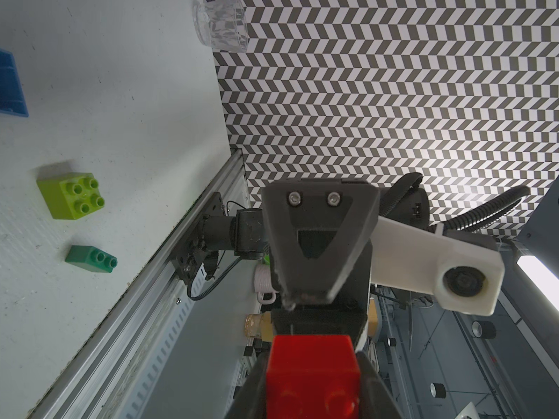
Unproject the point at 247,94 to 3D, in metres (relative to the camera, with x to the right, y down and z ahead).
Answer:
(-0.076, -0.271, 0.625)

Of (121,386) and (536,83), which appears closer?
(121,386)

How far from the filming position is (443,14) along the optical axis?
47.7 cm

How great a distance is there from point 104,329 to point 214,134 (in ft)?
1.365

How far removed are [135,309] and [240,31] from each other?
19.63 inches

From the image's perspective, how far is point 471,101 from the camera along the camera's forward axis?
1.741 ft

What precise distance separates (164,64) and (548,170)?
0.915 meters

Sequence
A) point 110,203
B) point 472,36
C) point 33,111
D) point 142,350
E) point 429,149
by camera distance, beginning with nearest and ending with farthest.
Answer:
point 33,111, point 110,203, point 142,350, point 472,36, point 429,149

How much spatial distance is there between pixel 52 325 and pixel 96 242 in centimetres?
7.7

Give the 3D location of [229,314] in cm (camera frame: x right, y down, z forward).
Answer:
(-12.9, 26.3, 61.6)

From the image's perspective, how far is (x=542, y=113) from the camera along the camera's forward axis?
0.515 m

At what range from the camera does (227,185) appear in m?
0.615

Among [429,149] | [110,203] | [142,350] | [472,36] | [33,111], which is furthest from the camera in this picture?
[429,149]

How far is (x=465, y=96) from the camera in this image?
0.529m

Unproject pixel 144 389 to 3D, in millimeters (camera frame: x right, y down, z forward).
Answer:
(-182, 231, 322)

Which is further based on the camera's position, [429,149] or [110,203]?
[429,149]

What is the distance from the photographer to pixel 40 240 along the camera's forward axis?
216 mm

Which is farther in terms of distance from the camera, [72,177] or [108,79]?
[108,79]

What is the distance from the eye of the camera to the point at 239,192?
68.6cm

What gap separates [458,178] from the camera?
2.030 feet

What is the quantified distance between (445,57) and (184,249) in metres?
0.655

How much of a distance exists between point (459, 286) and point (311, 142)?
1.850 ft

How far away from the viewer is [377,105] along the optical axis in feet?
1.892
